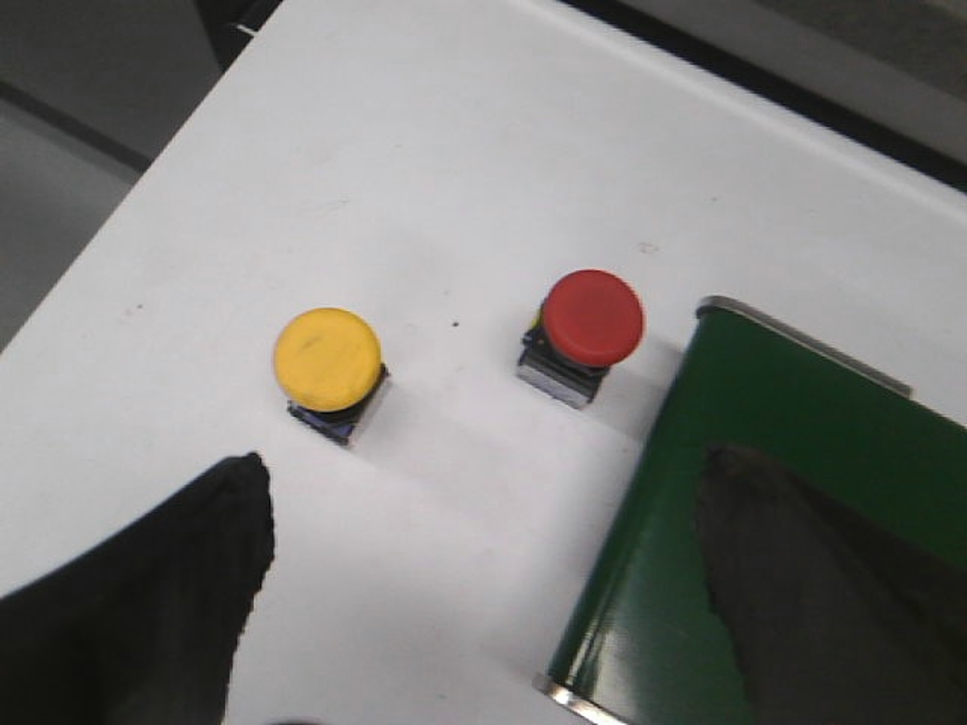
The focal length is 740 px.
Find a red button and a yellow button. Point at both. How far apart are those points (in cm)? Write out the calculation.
Red button: at (593, 316), depth ≈ 27.7 cm
Yellow button: at (327, 351), depth ≈ 26.3 cm
Offset across the image ≈ 9.7 cm
Depth offset = 27.7 − 26.3 = 1.4 cm
Straight-line distance = √(offset across the image² + depth offset²) = √(9.7² + 1.4²) = 9.8 cm
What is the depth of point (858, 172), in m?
0.399
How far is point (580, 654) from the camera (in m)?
0.244
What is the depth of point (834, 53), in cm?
36.9
